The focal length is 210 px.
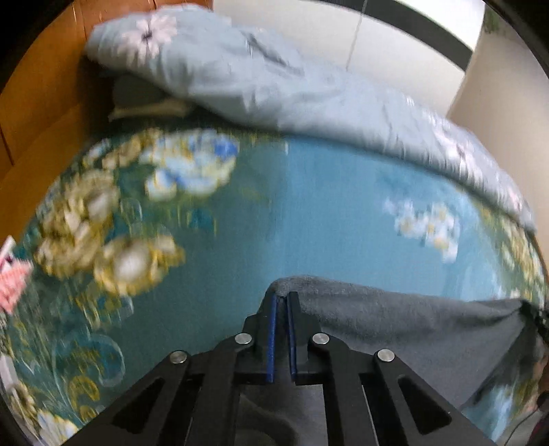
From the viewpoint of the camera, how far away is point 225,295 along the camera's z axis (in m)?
0.221

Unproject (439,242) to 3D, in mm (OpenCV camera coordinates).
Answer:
(310, 5, 318)

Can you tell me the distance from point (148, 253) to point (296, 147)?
32.9cm

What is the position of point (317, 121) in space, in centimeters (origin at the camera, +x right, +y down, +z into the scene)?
(8.3, -24.9, 38.9)

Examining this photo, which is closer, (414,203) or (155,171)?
(155,171)

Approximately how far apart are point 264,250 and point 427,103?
77.57 inches

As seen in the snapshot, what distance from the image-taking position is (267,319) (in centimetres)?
8.9

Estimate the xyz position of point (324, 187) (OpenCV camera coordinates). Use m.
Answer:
(0.079, -0.089, 0.341)

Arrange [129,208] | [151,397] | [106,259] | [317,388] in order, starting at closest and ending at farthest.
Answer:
[151,397], [317,388], [106,259], [129,208]

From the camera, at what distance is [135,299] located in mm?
198

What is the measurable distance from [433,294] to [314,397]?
0.814 feet

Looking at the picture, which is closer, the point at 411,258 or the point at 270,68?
the point at 411,258

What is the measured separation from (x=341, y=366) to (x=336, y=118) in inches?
18.47

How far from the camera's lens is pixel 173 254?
0.784ft

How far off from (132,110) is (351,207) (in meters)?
0.575

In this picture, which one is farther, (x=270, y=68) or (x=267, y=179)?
(x=270, y=68)

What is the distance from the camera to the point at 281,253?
0.260 metres

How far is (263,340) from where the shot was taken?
75 mm

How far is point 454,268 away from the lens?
289 millimetres

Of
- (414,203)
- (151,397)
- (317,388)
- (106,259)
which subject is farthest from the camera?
(414,203)

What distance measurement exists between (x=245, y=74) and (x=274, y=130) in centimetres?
14.9

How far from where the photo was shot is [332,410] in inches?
1.78

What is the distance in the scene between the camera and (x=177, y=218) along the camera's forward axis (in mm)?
268
